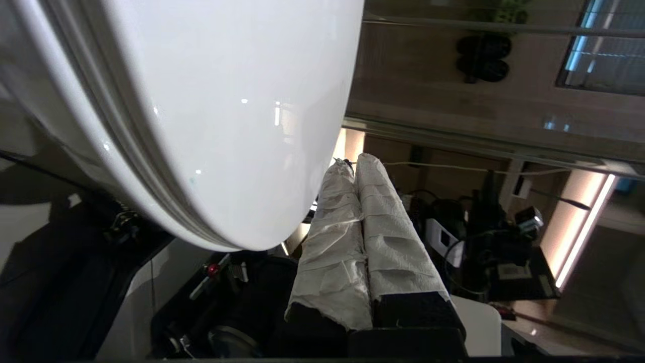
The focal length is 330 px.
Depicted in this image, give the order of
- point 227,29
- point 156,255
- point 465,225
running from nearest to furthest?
point 227,29, point 156,255, point 465,225

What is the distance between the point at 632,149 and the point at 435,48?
2.651 ft

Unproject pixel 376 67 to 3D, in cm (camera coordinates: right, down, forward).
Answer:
(26.8, -57.3, 156.5)

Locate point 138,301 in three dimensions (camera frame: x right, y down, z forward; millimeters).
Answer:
(-253, 160, 452)

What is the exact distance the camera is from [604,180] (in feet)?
4.173

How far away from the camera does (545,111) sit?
1.334 meters

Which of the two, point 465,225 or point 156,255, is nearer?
point 156,255

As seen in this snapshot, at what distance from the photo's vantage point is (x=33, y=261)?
1.815ft

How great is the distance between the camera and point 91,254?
474 mm

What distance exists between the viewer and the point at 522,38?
50.45 inches

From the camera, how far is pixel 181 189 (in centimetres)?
21.3

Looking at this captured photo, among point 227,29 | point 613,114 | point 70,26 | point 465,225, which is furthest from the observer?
point 613,114

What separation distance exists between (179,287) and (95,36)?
45.5 cm

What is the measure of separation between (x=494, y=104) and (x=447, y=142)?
0.445 meters

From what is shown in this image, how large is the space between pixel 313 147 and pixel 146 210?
0.213 meters

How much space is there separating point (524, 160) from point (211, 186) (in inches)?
46.67

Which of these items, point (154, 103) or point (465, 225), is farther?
point (465, 225)

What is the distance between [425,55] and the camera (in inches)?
57.37

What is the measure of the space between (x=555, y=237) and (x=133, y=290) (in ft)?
5.423

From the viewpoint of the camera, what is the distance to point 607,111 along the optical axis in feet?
4.118

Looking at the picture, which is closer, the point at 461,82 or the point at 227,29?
the point at 227,29

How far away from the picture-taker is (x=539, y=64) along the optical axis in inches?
50.83

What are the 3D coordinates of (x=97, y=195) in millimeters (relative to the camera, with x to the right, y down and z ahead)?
(-364, 15, 531)
